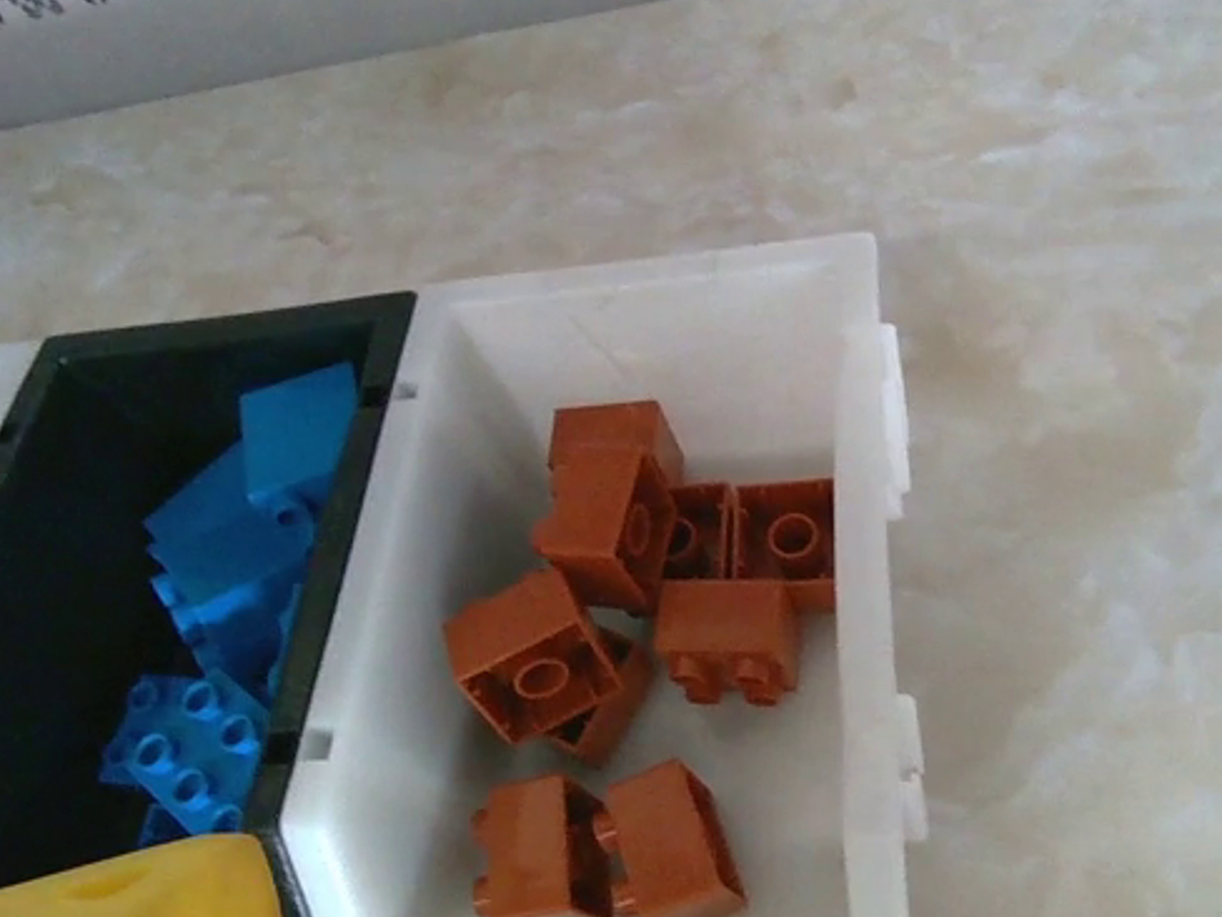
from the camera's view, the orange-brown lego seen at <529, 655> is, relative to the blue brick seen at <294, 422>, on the right.
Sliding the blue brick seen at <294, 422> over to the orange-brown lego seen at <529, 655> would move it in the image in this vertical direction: down.
